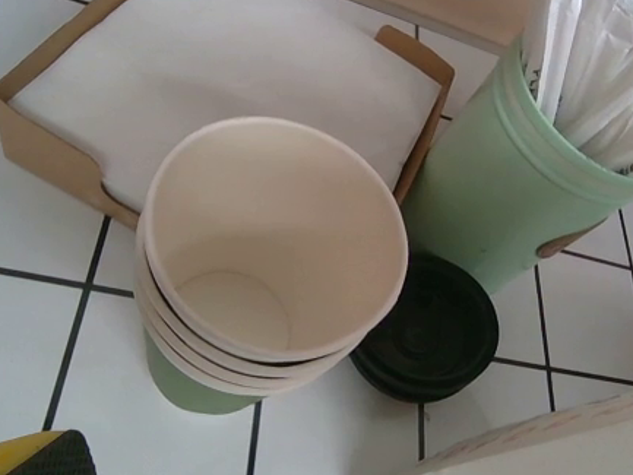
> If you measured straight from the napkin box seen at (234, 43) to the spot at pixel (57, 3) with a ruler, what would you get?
I'd say 12.5 cm.
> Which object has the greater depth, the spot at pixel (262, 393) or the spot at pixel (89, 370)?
The spot at pixel (89, 370), I'd say.
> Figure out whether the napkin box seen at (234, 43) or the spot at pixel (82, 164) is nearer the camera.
The spot at pixel (82, 164) is closer.
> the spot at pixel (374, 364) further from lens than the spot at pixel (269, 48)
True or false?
false
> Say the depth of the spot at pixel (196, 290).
About 27.7 cm from the camera.
